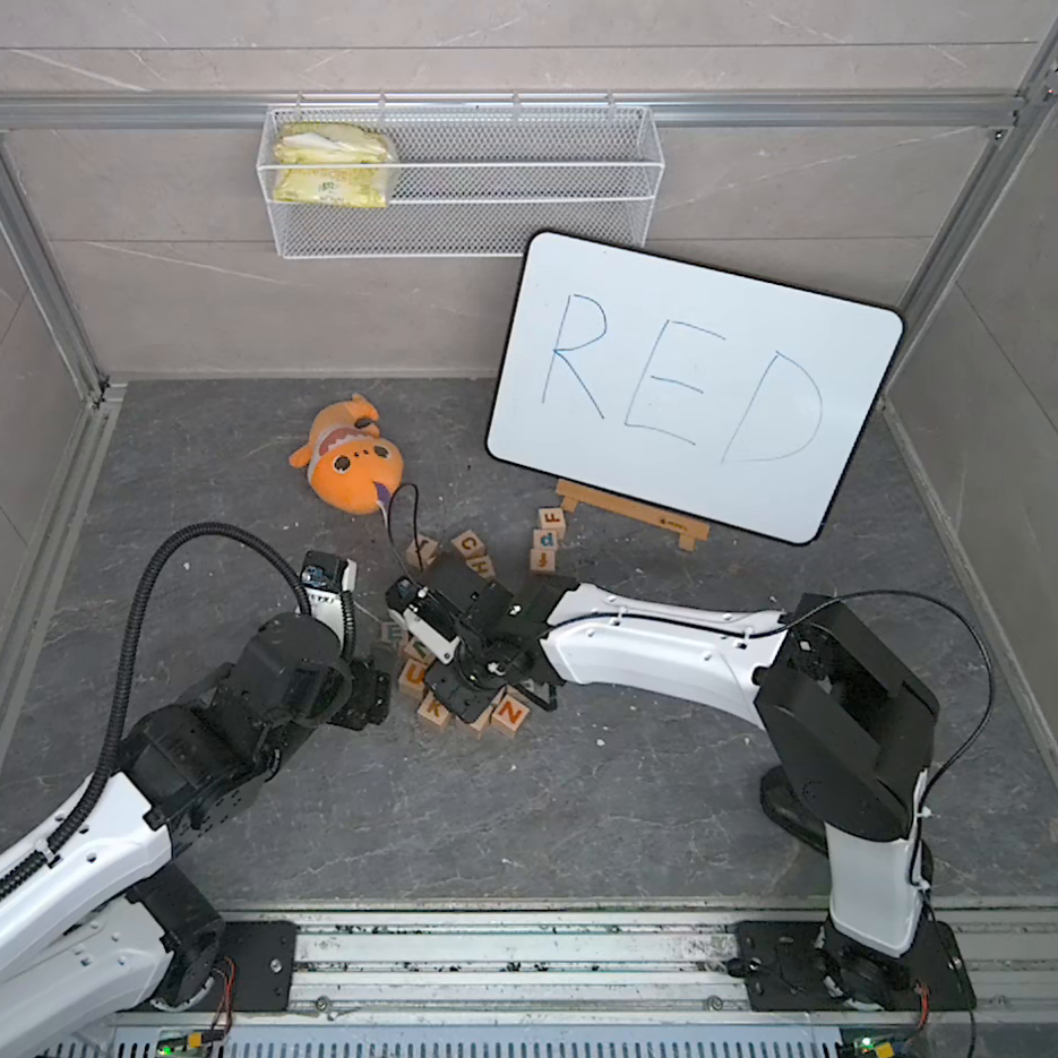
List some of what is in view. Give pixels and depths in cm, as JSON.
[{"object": "white wire mesh basket", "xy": [381, 177], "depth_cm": 89.4}, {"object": "yellow packet in basket", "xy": [342, 166], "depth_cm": 89.4}, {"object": "white whiteboard with RED", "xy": [627, 373], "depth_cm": 97.3}, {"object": "wooden easel stand", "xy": [689, 531], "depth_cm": 101.4}]
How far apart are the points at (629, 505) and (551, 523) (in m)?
0.10
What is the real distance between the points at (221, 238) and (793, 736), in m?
0.90
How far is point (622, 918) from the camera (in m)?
0.79
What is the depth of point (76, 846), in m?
0.49
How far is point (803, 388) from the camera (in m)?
0.93
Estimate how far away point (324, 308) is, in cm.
118.2
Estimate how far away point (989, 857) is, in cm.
81.3
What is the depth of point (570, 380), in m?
0.99
